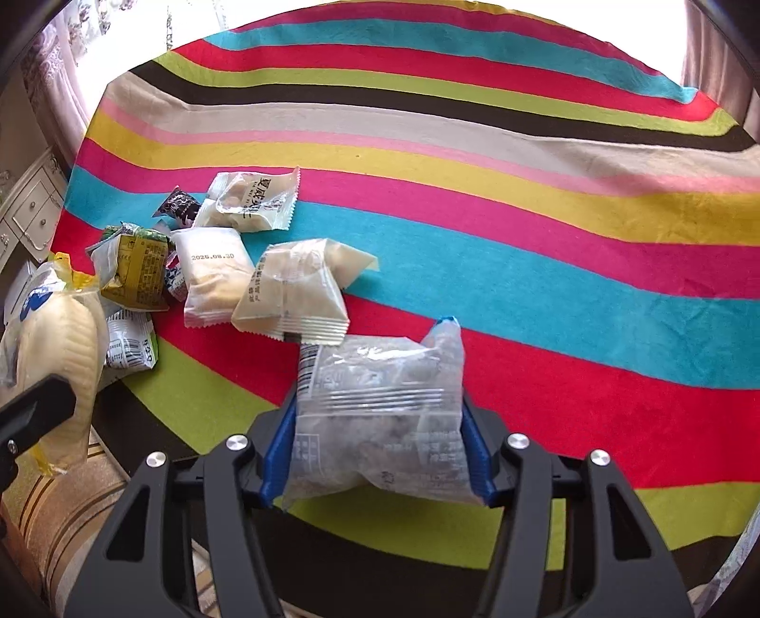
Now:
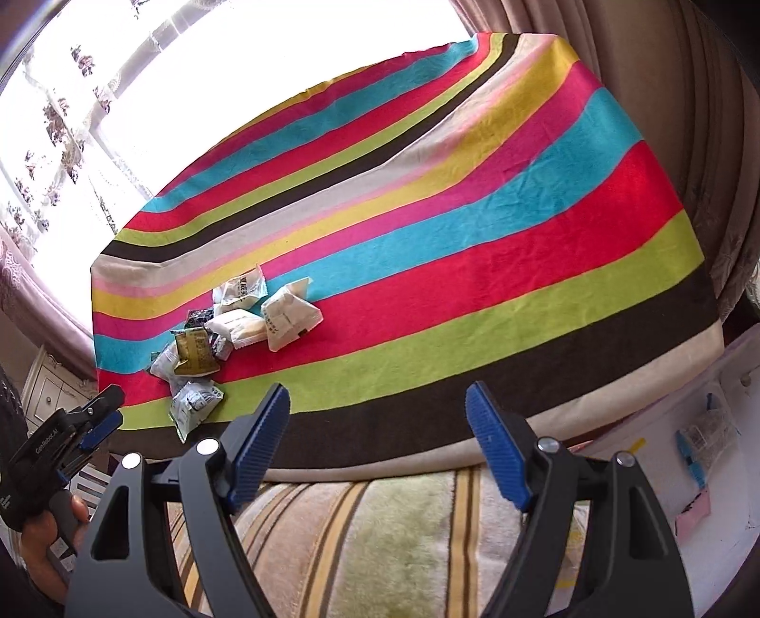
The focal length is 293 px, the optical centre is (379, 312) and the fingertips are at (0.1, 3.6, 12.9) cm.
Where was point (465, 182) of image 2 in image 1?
[637, 249]
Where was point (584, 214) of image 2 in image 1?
[722, 408]
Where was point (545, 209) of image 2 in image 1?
[698, 370]
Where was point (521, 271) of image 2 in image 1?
[648, 449]
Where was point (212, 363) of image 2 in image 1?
[157, 302]
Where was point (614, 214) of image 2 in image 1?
[743, 434]
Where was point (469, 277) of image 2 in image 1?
[603, 425]
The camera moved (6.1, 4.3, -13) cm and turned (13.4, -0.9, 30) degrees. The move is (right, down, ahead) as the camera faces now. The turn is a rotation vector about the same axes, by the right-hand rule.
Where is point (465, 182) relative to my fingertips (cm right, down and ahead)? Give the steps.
In image 1: (637, 249)
Lens distortion: too large to triangulate
Depth by eye ≈ 30.0 cm
Right of the camera ≈ 9.8 cm
Down from the camera ≈ -14.8 cm
Offset = (right, down, depth) − fingertips = (9.8, -14.8, 30.0) − (0.1, 3.6, 12.9) = (9.7, -18.4, 17.1) cm
Between the fingers? no
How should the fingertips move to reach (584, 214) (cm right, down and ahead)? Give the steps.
In image 1: (722, 408)
Lens distortion: too large to triangulate
Depth by eye ≈ 20.4 cm
Right of the camera ≈ 18.3 cm
Down from the camera ≈ -8.8 cm
Offset = (right, down, depth) − fingertips = (18.3, -8.8, 20.4) − (0.1, 3.6, 12.9) = (18.2, -12.4, 7.5) cm
Between the fingers? no
